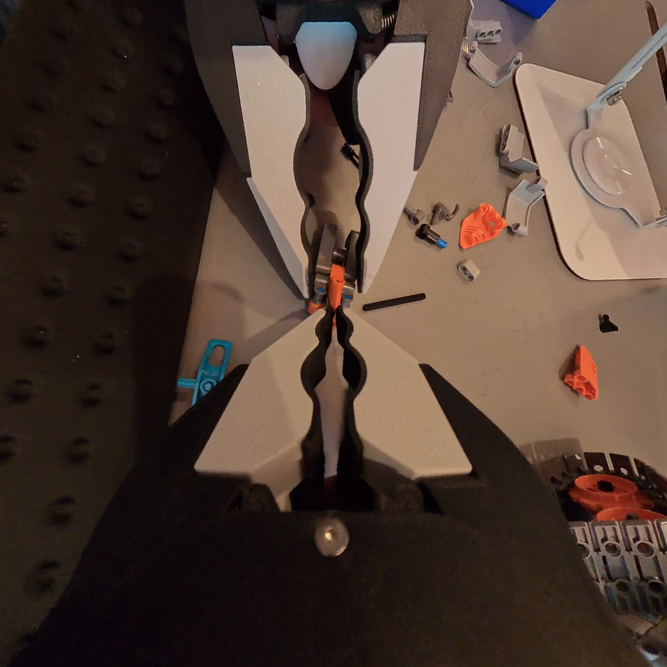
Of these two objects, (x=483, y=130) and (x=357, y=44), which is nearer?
(x=357, y=44)

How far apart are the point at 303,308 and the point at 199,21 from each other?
0.122 meters

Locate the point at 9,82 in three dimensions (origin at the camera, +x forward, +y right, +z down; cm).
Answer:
(13.4, -14.8, -11.4)

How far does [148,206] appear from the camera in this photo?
0.142 m

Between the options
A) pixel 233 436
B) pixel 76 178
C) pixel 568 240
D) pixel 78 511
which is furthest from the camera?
pixel 568 240

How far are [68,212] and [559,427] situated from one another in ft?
1.066

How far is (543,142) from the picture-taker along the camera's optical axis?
0.899ft

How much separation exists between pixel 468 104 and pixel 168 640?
35.7 cm

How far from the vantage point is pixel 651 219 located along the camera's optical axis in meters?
0.297

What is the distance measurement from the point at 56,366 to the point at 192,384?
0.168 ft

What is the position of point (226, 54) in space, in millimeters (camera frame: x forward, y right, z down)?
(104, -38, -98)

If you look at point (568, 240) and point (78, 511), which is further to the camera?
point (568, 240)

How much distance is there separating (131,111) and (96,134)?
0.071 ft

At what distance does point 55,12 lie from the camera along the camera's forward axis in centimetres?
14.7

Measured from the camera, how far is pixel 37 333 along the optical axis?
119 mm

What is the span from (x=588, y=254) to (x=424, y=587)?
326 millimetres

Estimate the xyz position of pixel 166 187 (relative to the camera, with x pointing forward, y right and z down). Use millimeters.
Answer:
(147, -84, -73)

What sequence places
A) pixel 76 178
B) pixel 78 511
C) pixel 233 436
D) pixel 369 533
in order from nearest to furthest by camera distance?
pixel 369 533 < pixel 233 436 < pixel 78 511 < pixel 76 178

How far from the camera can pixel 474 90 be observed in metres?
0.264

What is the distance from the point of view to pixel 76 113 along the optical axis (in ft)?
0.460

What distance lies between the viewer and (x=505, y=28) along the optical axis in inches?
11.70

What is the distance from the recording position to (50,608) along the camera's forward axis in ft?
0.338
